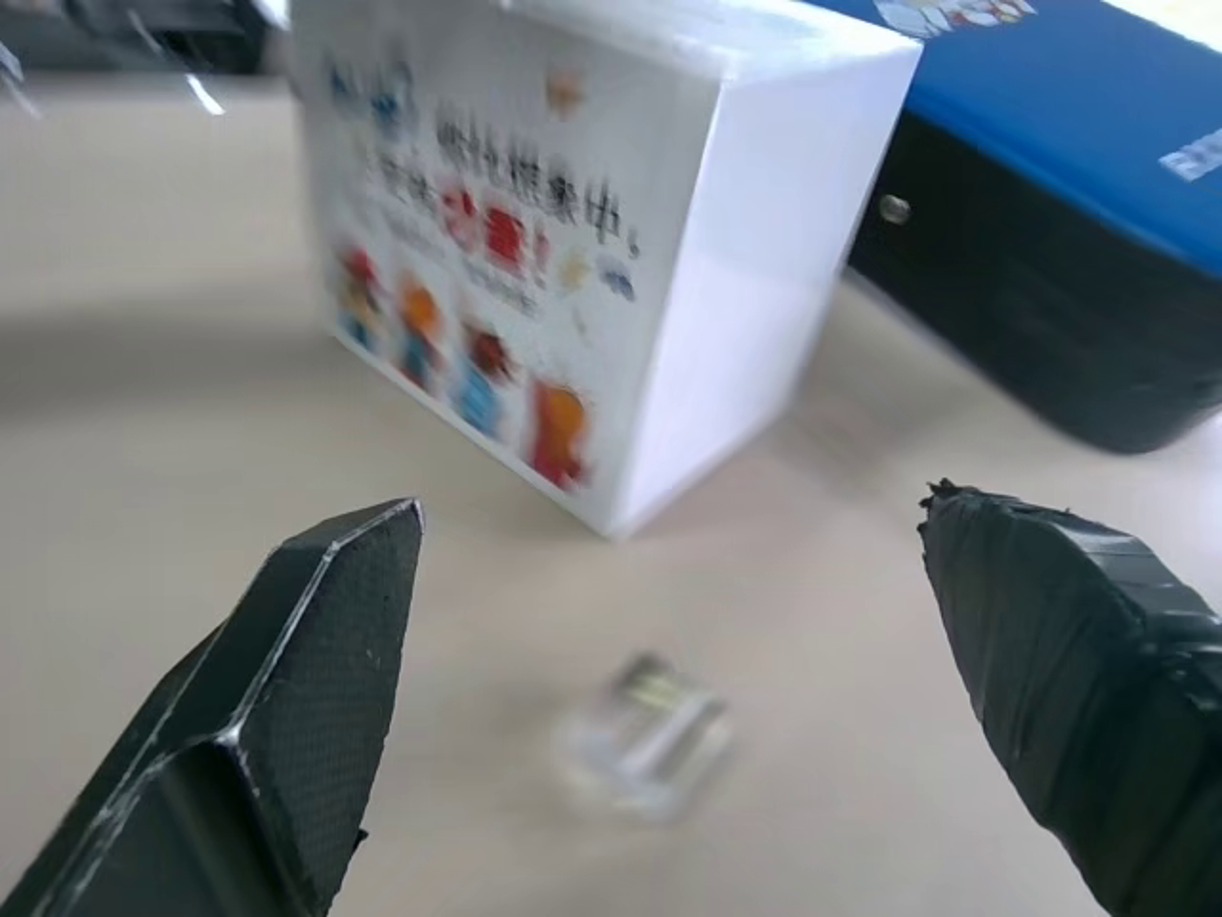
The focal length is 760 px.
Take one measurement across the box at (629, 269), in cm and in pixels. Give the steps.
Actual size ≈ 19.2 cm
Endpoints: (325, 269), (837, 269)
Size in pixels = 837 − 325 = 512 px
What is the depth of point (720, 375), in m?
0.24
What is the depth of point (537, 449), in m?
0.25
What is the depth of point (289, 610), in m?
0.07
